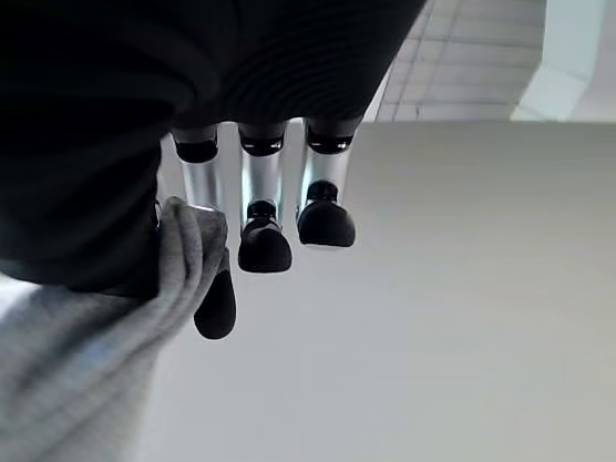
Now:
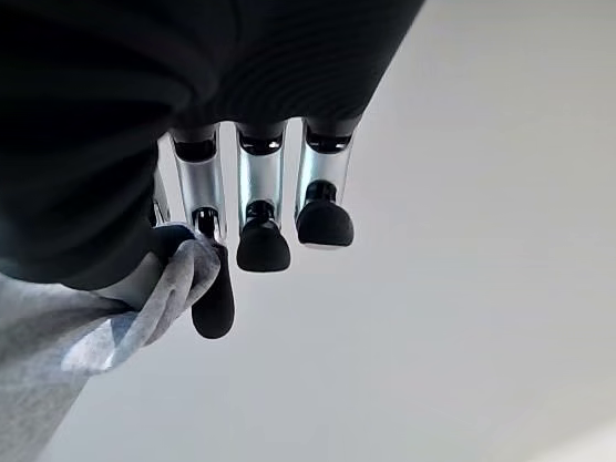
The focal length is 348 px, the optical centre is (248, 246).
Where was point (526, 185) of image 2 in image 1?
[512, 367]
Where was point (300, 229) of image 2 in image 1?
on the gripper
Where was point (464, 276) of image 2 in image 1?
[486, 460]
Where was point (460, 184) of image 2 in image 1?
[458, 371]
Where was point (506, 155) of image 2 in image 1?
[488, 342]
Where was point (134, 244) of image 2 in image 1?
on the gripper
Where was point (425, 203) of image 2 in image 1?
[433, 391]
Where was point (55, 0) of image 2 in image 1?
on the gripper
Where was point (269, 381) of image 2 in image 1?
out of view
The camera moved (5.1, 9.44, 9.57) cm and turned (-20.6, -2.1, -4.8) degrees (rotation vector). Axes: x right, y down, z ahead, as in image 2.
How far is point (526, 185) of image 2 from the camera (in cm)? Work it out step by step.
Match in image 1: (512, 367)
Lens distortion: small
With the camera's turn undone = (512, 367) rotated by (20.6, 2.1, 4.8) degrees = (508, 260)
Parallax in y = 260 - 185 = 75 px
Pixels from centre = 260 - 246 = 14 px
Depth = (focal length * move down - pixels from centre * move ahead) / parallax = (348 * 9.44 - 14 * 9.57) / 75 = (3285.12 - 133.98) / 75 = 3151.14 / 75 = 42.0 cm
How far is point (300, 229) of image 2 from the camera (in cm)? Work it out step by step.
Match in image 1: it moves with the camera, so can't triangulate
Depth by eye ~ 13.1 cm
